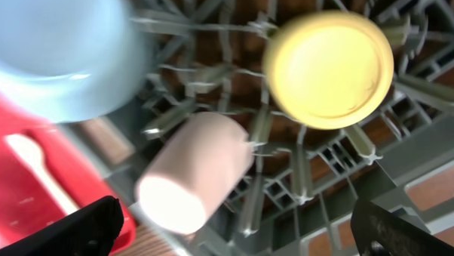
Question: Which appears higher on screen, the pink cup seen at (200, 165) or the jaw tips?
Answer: the pink cup seen at (200, 165)

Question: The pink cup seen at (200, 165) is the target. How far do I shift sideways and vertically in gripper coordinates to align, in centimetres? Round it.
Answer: 2 left; 3 down

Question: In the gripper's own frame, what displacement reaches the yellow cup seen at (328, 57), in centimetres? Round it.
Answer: 4 right; 5 up; 4 forward

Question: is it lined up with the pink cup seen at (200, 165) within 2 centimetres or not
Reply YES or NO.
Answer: NO

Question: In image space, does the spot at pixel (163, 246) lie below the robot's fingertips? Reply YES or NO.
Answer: YES

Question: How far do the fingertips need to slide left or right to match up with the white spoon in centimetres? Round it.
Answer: 28 left

